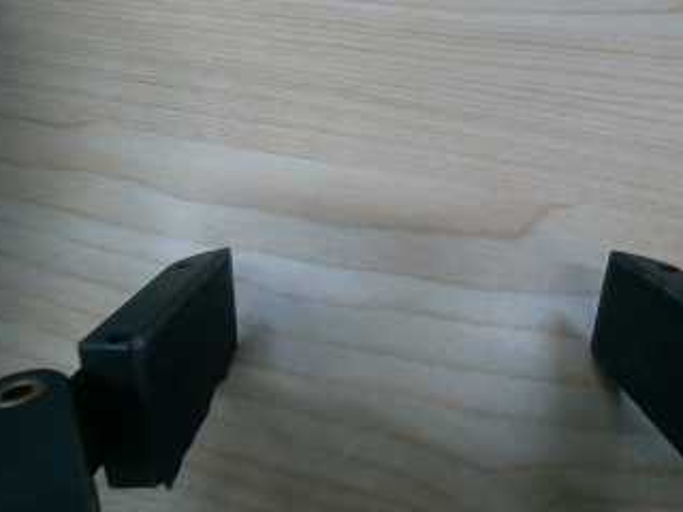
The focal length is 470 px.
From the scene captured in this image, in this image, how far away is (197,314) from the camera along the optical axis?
7.5 centimetres

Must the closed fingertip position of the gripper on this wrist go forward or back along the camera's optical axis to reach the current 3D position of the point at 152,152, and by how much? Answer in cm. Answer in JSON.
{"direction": "forward", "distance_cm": 2.0}

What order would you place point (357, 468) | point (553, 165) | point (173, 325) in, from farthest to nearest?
point (553, 165), point (357, 468), point (173, 325)

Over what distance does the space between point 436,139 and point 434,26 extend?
5.0 cm

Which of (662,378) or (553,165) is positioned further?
(553,165)

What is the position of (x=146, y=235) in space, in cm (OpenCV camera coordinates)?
(-4.9, -0.5, 11.9)

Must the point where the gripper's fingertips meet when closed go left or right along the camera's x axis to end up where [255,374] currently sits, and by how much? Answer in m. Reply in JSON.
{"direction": "left", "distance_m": 0.034}

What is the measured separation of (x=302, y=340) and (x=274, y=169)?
0.161 ft

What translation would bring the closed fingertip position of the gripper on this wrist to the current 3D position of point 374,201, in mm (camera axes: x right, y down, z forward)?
(-7, -21, 9)

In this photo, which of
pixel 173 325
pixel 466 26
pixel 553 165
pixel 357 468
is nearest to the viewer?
pixel 173 325

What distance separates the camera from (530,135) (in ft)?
0.421

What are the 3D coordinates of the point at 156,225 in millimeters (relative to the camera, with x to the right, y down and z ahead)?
(-47, -8, 120)

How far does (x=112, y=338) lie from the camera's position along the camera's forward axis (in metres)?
0.062

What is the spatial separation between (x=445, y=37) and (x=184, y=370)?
0.430 feet

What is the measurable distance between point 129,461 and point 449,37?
145mm

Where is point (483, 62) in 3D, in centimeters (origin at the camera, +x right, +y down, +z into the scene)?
(4.5, -6.1, 14.3)

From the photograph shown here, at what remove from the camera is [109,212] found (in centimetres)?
12.3

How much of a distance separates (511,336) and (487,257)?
2.0 centimetres

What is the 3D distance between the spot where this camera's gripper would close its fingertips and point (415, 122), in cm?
5.0

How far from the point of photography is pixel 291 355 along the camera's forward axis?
0.336 ft

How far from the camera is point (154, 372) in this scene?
0.064 m

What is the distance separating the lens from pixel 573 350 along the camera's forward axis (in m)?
0.099

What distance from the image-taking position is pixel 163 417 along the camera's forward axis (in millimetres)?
66

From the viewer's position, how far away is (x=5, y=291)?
0.114 m

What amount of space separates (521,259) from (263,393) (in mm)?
67

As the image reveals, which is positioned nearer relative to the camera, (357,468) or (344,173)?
(357,468)

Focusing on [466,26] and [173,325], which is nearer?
[173,325]
